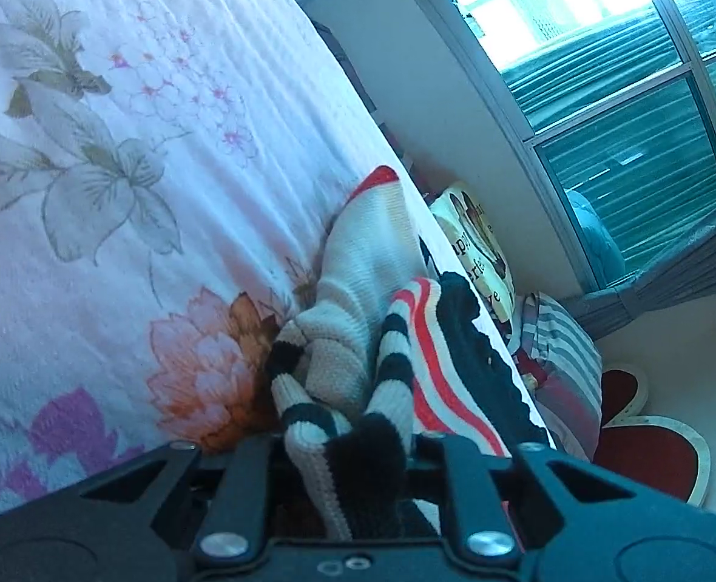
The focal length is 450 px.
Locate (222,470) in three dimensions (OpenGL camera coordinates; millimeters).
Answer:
(-28, -36, -83)

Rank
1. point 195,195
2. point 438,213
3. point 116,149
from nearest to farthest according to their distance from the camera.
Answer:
1. point 116,149
2. point 195,195
3. point 438,213

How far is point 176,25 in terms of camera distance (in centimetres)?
16.8

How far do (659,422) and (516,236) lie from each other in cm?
100.4

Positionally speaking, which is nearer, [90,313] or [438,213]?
[90,313]

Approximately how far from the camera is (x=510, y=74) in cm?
167.1

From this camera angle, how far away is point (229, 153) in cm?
16.7

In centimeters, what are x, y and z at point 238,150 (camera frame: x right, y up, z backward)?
(-4.9, 5.8, -17.4)

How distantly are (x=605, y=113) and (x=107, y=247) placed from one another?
6.412 ft

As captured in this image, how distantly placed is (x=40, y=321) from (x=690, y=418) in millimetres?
2077

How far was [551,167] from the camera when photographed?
1722mm

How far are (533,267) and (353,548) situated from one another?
1.937 metres

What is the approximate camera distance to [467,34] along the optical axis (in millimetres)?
1506

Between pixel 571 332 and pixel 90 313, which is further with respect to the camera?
pixel 571 332

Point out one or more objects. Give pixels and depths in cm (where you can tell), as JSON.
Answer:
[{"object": "sweater", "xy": [364, 400]}, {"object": "floral bedsheet", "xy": [67, 139], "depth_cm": 9.9}]

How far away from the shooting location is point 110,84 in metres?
0.121

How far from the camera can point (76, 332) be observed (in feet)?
0.282

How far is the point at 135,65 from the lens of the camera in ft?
0.443
